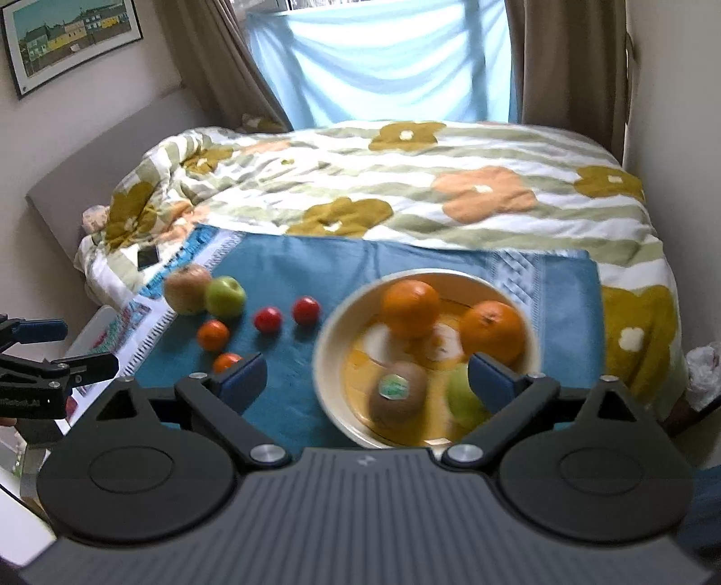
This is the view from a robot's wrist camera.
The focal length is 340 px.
[INFO] the point at x=230, y=67 z-depth (m): 1.46
[INFO] the point at x=511, y=344 z-depth (m): 0.26
[INFO] the point at x=466, y=219 z-depth (m): 0.78
[INFO] the point at x=177, y=63 z-depth (m): 1.42
